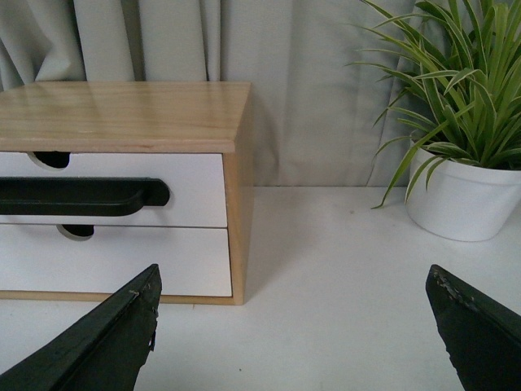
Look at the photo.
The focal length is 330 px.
how far away is the drawer at pixel (196, 191) from the camera in this shot
A rough figure will do. Answer: 0.30 metres
Which way should I jog the tool to line it up with the drawer at pixel (196, 191), left or right? Answer: Left
The handle at pixel (82, 196): how far in front of the fingers, along the direction the hand points? A rough figure will do. Answer: 0.17 metres
To grab the handle at pixel (82, 196), do I steer left or right? Answer: Left
